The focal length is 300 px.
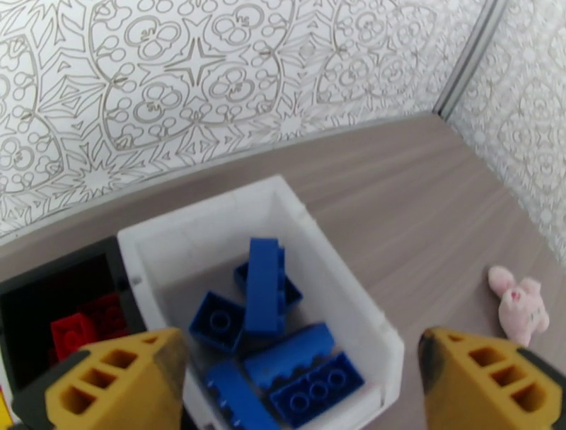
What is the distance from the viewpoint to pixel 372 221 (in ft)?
0.995

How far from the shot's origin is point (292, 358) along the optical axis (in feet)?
0.571

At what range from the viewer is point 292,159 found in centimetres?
33.5

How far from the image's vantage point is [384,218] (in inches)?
12.15

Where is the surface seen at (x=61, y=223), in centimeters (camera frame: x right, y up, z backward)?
(-23.5, -1.8, -21.9)

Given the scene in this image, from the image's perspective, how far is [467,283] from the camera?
277 millimetres

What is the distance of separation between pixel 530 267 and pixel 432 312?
0.216 metres

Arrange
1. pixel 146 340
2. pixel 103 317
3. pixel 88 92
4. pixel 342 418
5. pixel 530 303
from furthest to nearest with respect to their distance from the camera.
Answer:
pixel 530 303
pixel 88 92
pixel 103 317
pixel 342 418
pixel 146 340

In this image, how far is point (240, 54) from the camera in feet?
0.824

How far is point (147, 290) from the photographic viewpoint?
0.140m

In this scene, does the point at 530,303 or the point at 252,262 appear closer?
the point at 252,262

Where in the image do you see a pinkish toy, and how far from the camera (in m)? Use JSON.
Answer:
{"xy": [520, 308], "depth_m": 0.223}

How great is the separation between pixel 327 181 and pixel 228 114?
0.131m

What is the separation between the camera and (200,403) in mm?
111

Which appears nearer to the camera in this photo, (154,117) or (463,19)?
(154,117)

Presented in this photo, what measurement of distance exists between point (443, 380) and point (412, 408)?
6.87 inches

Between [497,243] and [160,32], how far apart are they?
44.8 centimetres

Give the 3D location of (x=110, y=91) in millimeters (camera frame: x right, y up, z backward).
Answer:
(-163, 100, -203)
